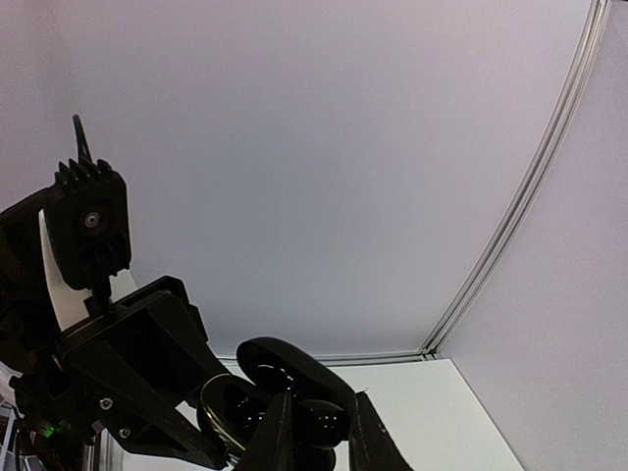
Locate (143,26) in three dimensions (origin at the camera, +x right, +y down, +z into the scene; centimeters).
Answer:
(-20.7, -25.0, 31.2)

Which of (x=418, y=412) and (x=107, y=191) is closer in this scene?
(x=107, y=191)

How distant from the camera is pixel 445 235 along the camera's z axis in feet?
2.030

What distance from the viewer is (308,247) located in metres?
0.548

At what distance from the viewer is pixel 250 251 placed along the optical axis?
1.710 ft

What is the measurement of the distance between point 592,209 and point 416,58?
42.3 centimetres

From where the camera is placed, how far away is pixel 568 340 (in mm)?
478

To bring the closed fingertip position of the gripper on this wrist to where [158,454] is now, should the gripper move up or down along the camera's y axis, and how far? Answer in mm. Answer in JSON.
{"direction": "down", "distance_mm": 52}

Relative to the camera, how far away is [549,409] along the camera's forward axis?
0.475 m

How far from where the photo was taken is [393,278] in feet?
2.096

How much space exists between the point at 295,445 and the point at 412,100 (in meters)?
0.484

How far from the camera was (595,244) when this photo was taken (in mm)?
460

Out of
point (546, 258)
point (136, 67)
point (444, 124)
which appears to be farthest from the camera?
point (546, 258)

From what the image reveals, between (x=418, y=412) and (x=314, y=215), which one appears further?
(x=418, y=412)

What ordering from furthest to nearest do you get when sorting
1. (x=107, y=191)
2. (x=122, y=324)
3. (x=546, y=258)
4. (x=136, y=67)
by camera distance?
(x=546, y=258) → (x=136, y=67) → (x=122, y=324) → (x=107, y=191)

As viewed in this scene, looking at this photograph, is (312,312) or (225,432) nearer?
(225,432)

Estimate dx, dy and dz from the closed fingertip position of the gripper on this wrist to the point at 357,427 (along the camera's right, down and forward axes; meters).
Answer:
(0.009, -0.006, -0.022)

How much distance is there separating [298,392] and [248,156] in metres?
0.387

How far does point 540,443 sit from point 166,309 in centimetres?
71.0

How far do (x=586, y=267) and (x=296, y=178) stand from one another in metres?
0.542

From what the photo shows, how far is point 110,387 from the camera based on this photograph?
0.108 metres

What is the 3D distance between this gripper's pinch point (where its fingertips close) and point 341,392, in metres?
0.008

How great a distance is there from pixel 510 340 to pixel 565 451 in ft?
0.882

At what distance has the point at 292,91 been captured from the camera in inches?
16.23

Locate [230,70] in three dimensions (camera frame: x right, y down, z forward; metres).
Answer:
(-0.107, -0.205, 0.375)

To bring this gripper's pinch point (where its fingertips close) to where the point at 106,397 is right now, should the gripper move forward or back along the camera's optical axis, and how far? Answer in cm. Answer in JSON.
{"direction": "forward", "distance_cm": 1.9}

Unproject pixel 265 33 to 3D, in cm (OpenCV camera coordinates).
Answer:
(-6.2, -24.9, 36.2)
